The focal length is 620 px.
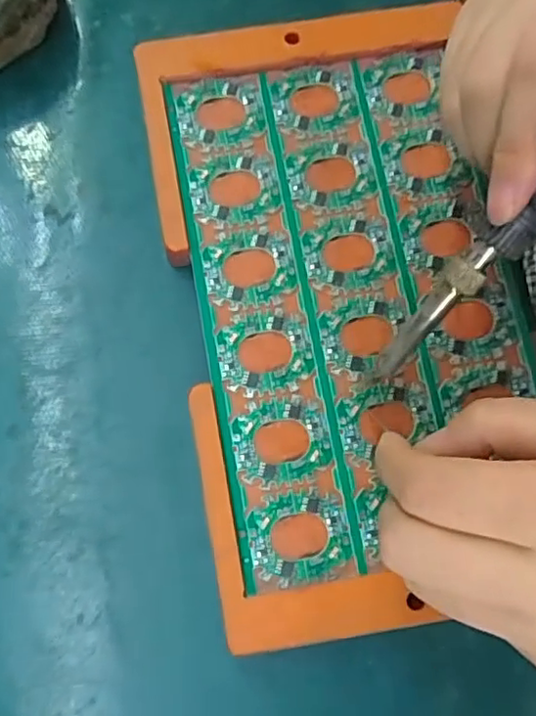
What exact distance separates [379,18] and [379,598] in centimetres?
23.1

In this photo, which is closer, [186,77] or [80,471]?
[80,471]

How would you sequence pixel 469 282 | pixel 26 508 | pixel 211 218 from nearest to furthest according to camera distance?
1. pixel 469 282
2. pixel 26 508
3. pixel 211 218

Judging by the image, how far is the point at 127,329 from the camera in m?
0.242

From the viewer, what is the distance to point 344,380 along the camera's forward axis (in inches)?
9.19

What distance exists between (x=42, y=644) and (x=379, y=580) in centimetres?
12.1

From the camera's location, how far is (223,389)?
22.9 cm

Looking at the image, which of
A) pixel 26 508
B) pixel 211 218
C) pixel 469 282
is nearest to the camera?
pixel 469 282

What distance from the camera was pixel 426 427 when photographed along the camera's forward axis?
0.754 feet

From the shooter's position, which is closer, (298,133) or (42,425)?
(42,425)

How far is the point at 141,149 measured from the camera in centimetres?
26.7

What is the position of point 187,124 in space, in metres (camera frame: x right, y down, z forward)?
(-0.033, -0.095, 0.257)

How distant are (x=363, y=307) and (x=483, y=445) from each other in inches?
2.92

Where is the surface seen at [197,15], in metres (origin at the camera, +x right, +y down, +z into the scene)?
(-0.032, -0.154, 0.287)

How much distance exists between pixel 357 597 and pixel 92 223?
176mm

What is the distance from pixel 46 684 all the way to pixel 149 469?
0.083m

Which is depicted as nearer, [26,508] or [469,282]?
[469,282]

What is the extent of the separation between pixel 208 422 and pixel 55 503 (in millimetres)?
65

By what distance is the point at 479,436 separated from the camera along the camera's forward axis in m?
0.191

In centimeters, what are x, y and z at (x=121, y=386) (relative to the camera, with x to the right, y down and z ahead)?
(-5.7, 1.1, 23.7)

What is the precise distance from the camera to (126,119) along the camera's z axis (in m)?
0.269

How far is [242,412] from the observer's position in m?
0.228

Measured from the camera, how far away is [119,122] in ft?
0.882
